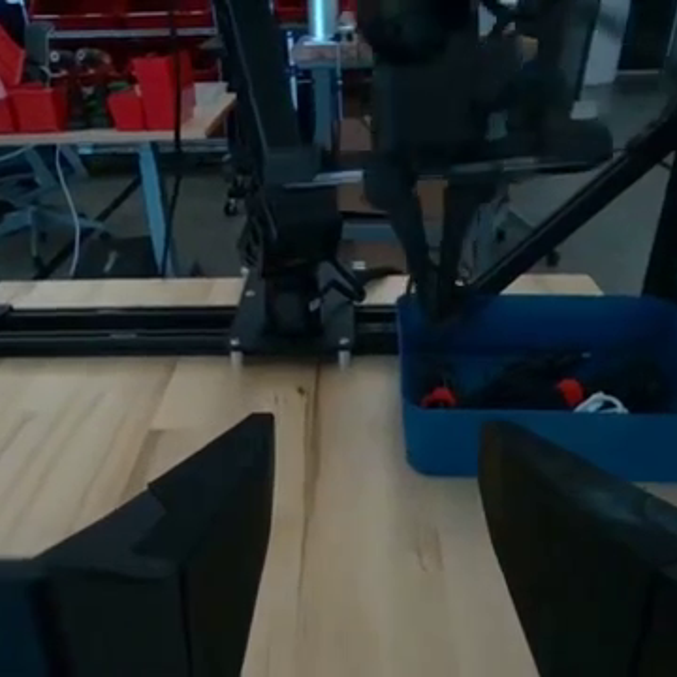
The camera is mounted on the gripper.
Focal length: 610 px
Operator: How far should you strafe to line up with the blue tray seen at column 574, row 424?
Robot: right 15.9 centimeters
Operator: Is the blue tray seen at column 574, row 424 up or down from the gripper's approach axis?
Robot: down
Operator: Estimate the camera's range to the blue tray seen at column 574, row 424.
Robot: roughly 42.5 centimeters
